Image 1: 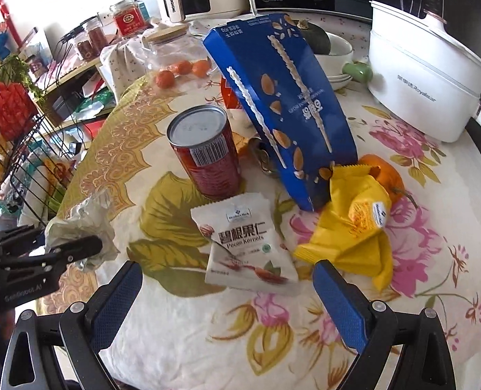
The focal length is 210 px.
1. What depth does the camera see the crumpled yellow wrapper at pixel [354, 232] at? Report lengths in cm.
15.3 centimetres
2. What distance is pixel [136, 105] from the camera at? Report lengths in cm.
36.0 centimetres
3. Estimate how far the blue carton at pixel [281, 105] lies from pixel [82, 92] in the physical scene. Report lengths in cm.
95.7 centimetres
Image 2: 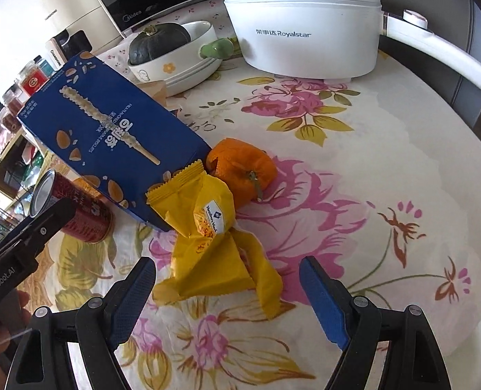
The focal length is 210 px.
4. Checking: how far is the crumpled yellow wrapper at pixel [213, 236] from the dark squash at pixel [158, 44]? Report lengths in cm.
27.7 centimetres
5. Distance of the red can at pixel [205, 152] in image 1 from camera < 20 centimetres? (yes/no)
yes
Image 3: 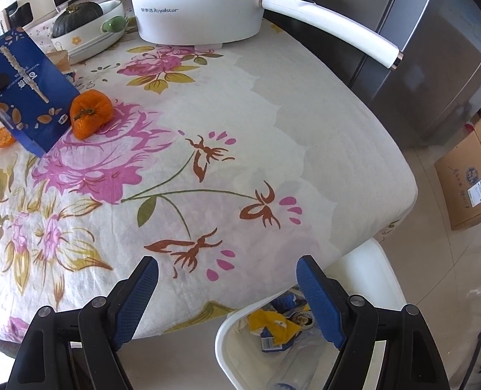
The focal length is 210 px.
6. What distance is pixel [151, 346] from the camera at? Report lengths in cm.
34.2 centimetres
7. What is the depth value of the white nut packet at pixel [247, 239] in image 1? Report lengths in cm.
17.6 centimetres
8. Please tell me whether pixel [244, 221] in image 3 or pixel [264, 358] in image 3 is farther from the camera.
pixel [264, 358] in image 3
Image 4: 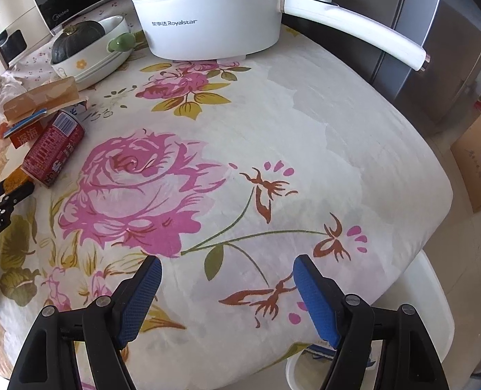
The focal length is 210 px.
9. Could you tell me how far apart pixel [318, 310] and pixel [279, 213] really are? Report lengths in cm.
8.8 centimetres
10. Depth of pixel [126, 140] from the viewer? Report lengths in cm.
19.6 centimetres
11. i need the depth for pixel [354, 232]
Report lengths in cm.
15.1 centimetres
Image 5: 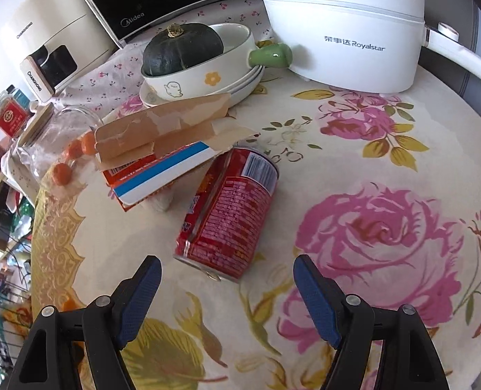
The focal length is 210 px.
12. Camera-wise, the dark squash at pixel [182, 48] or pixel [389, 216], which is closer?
pixel [389, 216]
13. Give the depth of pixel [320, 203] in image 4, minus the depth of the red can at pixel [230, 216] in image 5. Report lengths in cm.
4.0 centimetres
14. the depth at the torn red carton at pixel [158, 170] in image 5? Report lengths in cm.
11.8 centimetres
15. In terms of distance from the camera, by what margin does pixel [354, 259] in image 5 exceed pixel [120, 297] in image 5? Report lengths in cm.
6.0 centimetres
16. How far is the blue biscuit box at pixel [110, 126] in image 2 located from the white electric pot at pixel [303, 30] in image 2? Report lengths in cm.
20.9 centimetres
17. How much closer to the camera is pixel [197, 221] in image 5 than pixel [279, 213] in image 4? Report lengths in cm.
3.6 centimetres
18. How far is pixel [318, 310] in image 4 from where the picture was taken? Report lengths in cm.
7.9 centimetres
